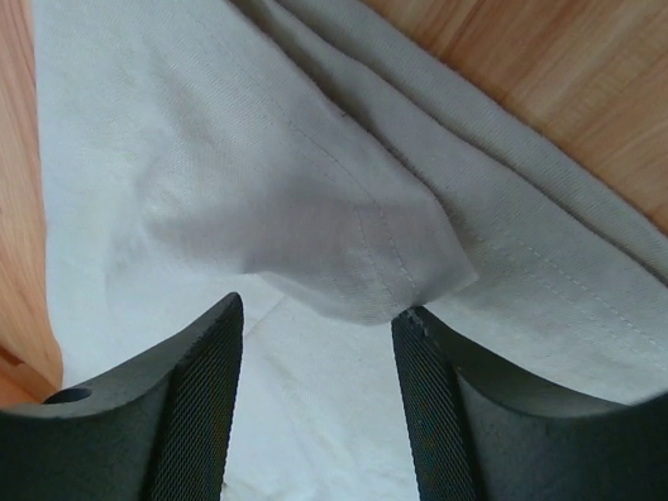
what depth is pixel x=367, y=263 at Approximately 136 mm
How far from the camera would you say pixel x=634, y=337 is? Approximately 121 mm
Am I right that pixel x=494, y=124 is closer to the camera than pixel x=295, y=314, or not? Answer yes or no. Yes
Tell me the distance from the viewpoint to pixel x=4, y=268. Approximately 363 mm
Quick one: depth of pixel x=523, y=205? Approximately 110 mm
